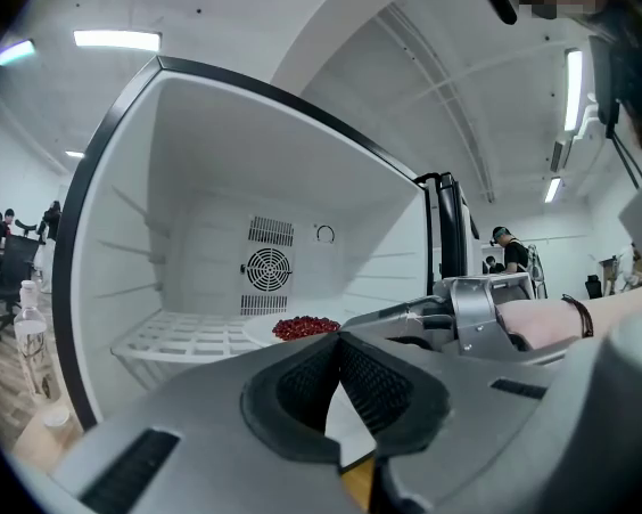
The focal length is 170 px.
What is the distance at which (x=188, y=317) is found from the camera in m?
0.227

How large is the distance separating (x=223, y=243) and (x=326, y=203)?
201 millimetres

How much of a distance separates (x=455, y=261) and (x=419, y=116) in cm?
300.8

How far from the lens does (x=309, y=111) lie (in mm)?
143

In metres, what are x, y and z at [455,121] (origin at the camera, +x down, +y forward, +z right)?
(-2.020, 1.680, 1.967)

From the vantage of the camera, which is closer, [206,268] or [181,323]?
[181,323]

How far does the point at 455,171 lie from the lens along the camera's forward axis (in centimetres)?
284.8

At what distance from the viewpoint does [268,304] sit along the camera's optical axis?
31.3 cm

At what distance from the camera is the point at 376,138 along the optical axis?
8.294ft

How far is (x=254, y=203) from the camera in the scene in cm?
30.7

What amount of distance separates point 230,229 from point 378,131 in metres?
3.128

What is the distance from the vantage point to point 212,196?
26.8 centimetres

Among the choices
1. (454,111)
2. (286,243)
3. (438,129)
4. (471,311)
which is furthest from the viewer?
(438,129)

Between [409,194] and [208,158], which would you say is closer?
[208,158]

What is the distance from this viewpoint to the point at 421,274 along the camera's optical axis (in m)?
0.235

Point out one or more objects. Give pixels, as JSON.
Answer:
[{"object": "food", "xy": [305, 328]}]

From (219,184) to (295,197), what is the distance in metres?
0.136

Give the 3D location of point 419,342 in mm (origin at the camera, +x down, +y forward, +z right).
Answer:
(71, 119, 79)
